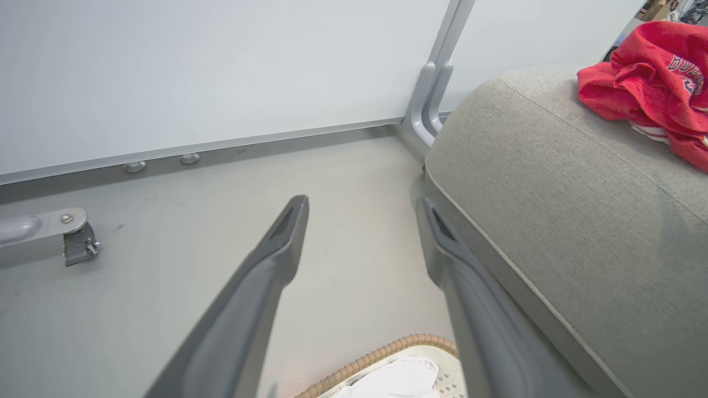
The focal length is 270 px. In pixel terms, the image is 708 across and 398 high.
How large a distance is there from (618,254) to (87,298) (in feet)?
2.355

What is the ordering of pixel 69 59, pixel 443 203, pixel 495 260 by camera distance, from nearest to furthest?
pixel 69 59 < pixel 495 260 < pixel 443 203

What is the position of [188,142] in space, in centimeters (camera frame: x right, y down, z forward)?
(-31.7, -8.9, 50.7)

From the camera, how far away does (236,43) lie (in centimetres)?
42.9

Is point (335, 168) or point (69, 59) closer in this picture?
point (69, 59)

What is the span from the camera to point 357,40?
53.0cm

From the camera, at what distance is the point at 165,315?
382 millimetres

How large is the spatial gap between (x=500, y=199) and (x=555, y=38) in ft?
2.529

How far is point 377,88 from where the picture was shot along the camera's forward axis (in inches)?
25.40

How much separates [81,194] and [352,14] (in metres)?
0.601

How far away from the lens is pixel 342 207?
596 millimetres

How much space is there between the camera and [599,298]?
339 mm

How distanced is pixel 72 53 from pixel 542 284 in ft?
2.424

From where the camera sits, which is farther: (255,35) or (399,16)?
(399,16)

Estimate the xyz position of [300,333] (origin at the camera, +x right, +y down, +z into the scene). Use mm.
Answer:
(-84, 221, 410)

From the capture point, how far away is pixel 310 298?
1.472 feet

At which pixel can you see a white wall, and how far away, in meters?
(221,72), 0.449 meters

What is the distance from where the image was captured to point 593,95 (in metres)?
0.352
